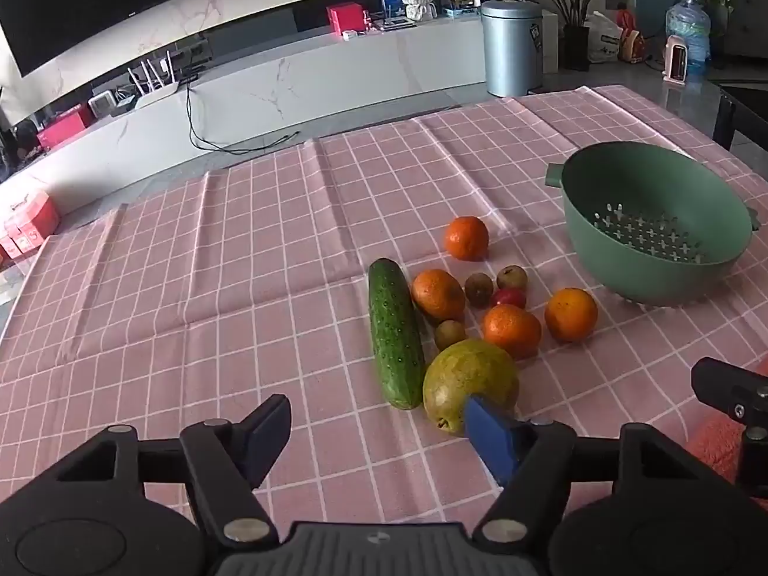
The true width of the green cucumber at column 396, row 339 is 0.036 m.
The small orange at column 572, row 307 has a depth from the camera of 0.320 m.
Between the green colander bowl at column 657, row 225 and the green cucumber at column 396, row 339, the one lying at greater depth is the green colander bowl.
